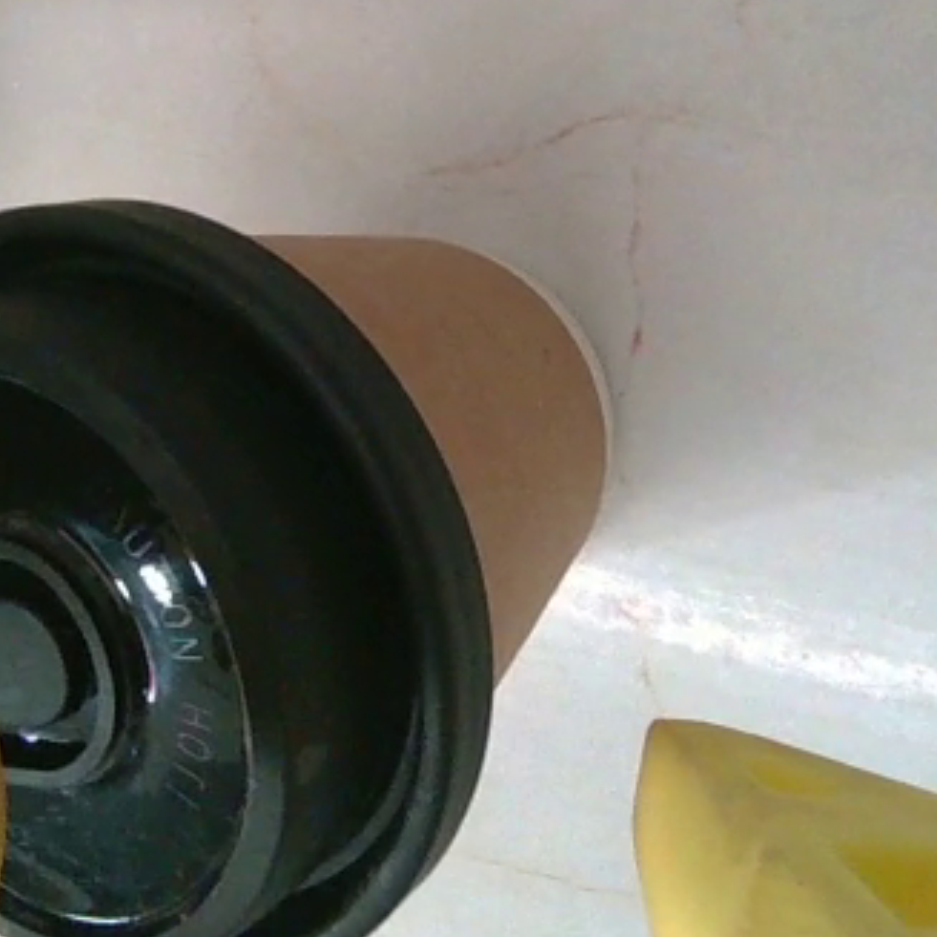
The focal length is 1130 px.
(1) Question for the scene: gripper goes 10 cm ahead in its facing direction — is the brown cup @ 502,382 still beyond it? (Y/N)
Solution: N
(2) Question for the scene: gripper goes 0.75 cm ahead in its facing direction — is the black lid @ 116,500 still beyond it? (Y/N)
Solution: Y
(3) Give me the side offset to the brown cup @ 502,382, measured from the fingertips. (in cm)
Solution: Maybe 2.4 cm right.
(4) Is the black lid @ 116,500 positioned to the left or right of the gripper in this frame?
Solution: For the black lid @ 116,500, it's left.
